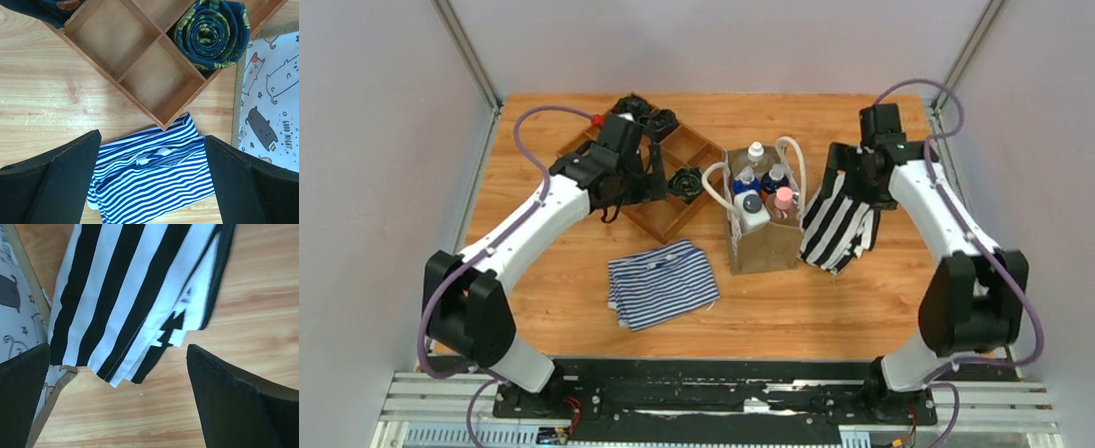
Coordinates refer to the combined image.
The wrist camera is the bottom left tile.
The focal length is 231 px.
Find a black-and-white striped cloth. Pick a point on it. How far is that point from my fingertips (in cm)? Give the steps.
Where the fingertips would meet: at (117, 350), depth ≈ 14.9 cm
Black-and-white striped cloth: at (147, 256), depth ≈ 22.7 cm
Ahead = object depth - fingertip depth = 22.7 - 14.9 = 7.8 cm
Right of the fingertips ≈ 2.6 cm
Down from the fingertips ≈ -8.2 cm
Distance = √(ahead² + right² + down²) = √(7.8² + 2.6² + (-8.2)²) = 11.6 cm
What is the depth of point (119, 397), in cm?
31.3
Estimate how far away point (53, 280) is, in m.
0.260
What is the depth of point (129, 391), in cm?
30.8
